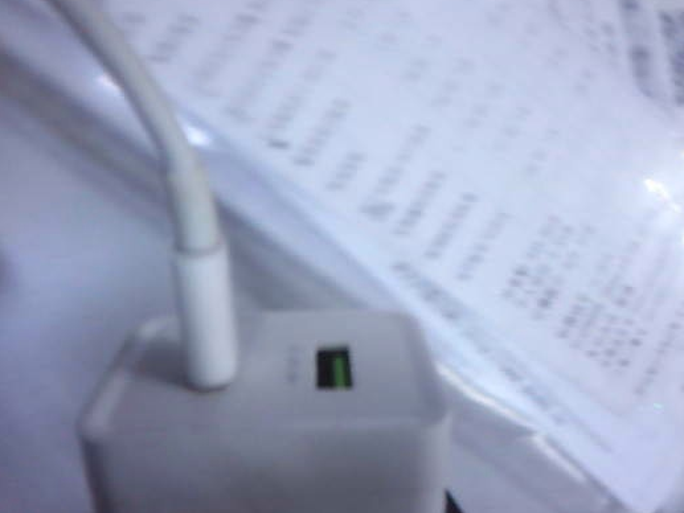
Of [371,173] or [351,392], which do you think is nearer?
[351,392]

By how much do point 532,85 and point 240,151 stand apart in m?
0.082

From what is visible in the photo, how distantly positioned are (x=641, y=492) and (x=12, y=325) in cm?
16.9

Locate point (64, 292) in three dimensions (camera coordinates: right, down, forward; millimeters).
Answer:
(-64, 8, 139)

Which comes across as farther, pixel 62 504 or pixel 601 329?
pixel 601 329

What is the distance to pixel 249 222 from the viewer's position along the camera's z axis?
14.8 centimetres

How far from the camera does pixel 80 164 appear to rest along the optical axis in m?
0.141

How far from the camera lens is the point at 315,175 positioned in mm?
150

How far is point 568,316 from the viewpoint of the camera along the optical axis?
0.164 meters

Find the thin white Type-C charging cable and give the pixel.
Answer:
(163, 151)

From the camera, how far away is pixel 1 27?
0.137 m

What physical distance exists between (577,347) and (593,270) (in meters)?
0.022

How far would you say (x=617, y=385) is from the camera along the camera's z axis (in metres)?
0.168

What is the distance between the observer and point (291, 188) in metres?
0.148

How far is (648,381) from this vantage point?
0.171 m

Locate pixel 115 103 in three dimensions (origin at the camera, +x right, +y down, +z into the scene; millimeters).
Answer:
(-53, -36, 142)

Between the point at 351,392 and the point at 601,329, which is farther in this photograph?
the point at 601,329

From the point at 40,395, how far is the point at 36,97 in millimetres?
68
